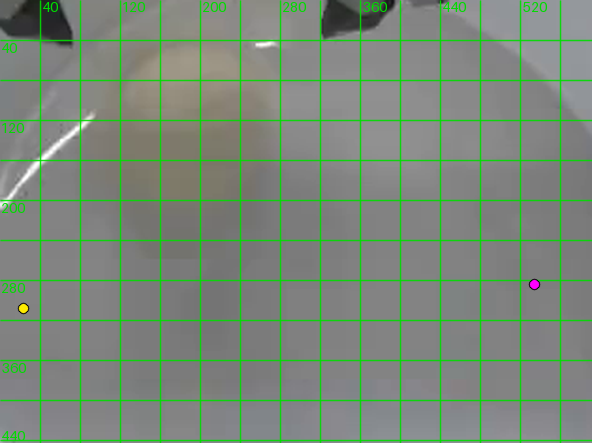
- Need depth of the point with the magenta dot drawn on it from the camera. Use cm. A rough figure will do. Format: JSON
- {"estimate_cm": 27}
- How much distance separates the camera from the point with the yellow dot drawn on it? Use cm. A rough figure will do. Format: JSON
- {"estimate_cm": 32}
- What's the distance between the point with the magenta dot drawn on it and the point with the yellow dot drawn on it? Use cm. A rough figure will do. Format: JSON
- {"estimate_cm": 25}
